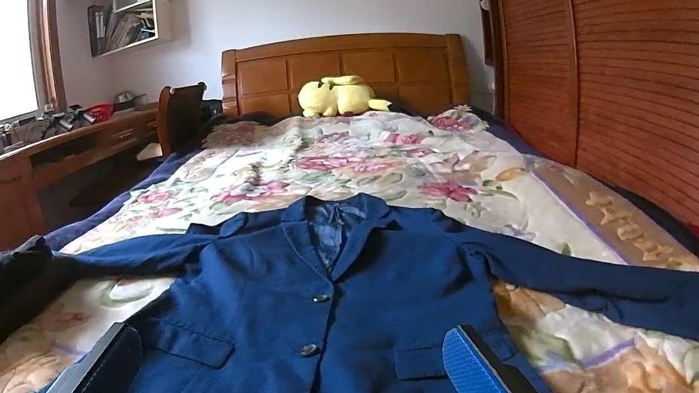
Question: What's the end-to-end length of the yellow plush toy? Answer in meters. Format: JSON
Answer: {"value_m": 0.38}

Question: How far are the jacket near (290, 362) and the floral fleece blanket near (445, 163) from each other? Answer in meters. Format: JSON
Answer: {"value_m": 0.83}

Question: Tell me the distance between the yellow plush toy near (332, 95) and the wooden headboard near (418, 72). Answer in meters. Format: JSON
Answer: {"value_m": 0.56}

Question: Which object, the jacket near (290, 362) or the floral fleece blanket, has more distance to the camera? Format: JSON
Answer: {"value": "floral fleece blanket"}

